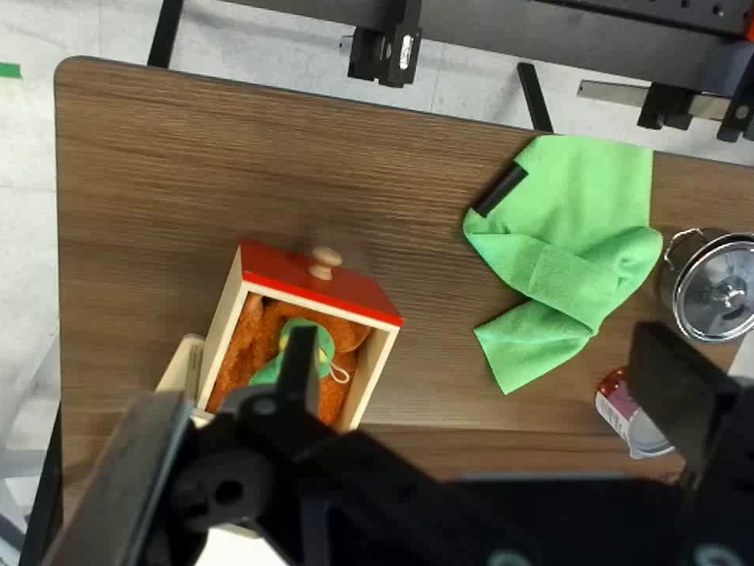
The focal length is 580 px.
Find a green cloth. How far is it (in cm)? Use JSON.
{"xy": [560, 229], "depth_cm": 48.8}
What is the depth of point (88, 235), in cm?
42.9
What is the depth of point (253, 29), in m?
1.043
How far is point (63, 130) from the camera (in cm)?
39.9
